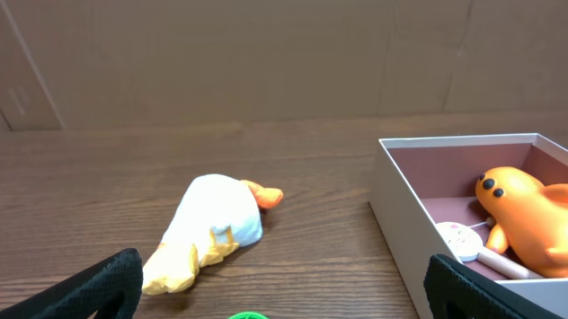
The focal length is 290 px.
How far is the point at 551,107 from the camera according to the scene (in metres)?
0.633

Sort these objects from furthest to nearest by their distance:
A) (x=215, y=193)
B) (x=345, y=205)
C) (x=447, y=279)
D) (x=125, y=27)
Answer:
(x=125, y=27) > (x=345, y=205) > (x=215, y=193) > (x=447, y=279)

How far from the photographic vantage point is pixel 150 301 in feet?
0.879

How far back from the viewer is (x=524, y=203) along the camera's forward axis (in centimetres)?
28.5

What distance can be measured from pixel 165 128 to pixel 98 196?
0.724 feet

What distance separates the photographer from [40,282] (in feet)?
0.946

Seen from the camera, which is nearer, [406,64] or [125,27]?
[125,27]

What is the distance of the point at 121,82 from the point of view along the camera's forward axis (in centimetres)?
55.7

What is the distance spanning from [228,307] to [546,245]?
29.1cm

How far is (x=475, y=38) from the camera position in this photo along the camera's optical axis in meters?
0.552

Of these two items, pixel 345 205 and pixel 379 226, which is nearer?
pixel 379 226

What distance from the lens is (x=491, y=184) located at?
1.052 ft

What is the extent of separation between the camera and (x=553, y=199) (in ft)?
0.888

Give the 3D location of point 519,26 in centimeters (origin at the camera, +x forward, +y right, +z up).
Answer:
(54.5, 44.5, 25.2)

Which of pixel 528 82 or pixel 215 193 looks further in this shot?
pixel 528 82

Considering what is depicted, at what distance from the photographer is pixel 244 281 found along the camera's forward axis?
0.284 meters

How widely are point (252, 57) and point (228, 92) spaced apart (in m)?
0.083

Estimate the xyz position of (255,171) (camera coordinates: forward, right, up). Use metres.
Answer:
(0.452, -0.044, -0.018)

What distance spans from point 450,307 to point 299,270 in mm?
224

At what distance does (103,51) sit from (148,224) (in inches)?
14.16

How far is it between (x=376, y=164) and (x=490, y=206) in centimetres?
13.0

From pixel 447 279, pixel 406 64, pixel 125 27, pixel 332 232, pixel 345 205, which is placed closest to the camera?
pixel 447 279

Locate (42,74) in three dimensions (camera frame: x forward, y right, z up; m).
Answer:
(0.542, -0.449, 0.159)
